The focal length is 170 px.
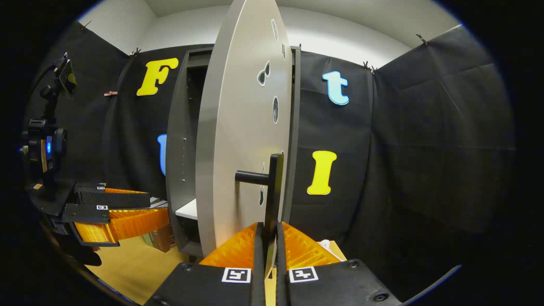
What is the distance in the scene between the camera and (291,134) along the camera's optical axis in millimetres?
422

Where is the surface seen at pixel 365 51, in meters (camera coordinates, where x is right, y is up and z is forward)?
(0.771, 0.918, 0.950)

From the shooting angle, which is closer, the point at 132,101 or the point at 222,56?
the point at 222,56

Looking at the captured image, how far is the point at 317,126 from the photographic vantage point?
90.0 cm

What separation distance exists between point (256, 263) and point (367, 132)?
3.581 ft

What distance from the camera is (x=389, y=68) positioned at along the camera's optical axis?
74.7 centimetres

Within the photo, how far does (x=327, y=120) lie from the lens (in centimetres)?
90.3

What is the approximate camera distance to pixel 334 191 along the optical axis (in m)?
0.939

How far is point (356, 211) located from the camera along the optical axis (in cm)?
97.8

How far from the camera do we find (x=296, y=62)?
0.411 meters

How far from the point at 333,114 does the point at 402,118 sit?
0.423 metres

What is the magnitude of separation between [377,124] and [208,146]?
1096mm

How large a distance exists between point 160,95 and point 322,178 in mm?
1061

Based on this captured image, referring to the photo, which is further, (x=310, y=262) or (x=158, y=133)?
(x=158, y=133)

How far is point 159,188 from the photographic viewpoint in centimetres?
71.9

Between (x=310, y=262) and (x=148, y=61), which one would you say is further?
(x=148, y=61)

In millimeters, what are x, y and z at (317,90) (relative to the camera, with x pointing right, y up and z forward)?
(266, 411, 882)
